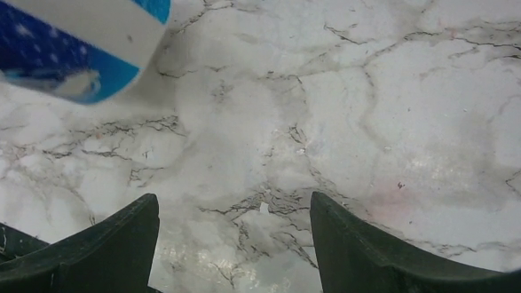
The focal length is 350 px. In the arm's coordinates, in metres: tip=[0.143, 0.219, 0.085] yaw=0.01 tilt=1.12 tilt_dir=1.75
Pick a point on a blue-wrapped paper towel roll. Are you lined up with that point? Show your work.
Blue-wrapped paper towel roll: at (64, 19)
Where the gripper would land if lowered straight down: (276, 211)
Offset right in the image ≈ -0.055 m
Offset up in the image ≈ 0.073 m
Image right, in the arm's axes = (cos(yaw), sin(yaw)) = (cos(0.01), sin(0.01)) = (1.000, 0.010)
Image up, in the arm's axes = (-sin(yaw), cos(yaw)) = (-0.010, 1.000)
Move = offset right × image right + offset up × image up = -0.055 × (1.000, 0.010) + 0.073 × (-0.010, 1.000) = (-0.056, 0.072) m
Target = tip + move = (0.143, 0.219) + (-0.056, 0.072) = (0.087, 0.291) m
Length of the move = √((-0.056)² + 0.072²) = 0.091 m
Lined up (within 0.02 m)? 0.091 ≥ 0.02, so no
